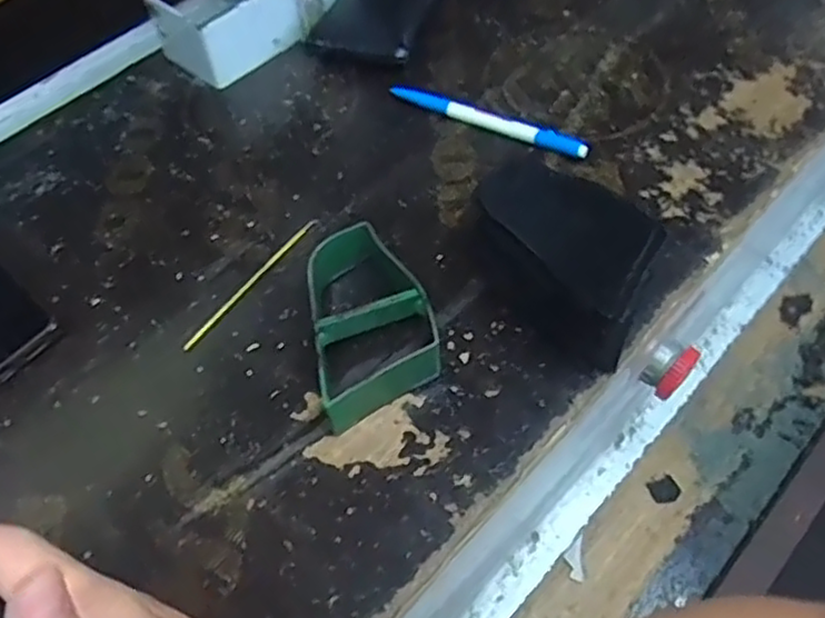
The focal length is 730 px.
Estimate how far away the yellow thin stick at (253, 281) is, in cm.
40.7
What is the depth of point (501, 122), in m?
0.46
